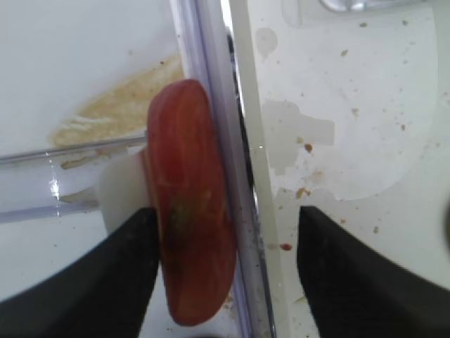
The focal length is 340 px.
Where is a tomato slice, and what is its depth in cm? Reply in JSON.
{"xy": [197, 234], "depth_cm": 12.5}
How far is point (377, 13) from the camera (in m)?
0.150
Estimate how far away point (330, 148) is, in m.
0.167
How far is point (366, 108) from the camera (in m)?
0.161
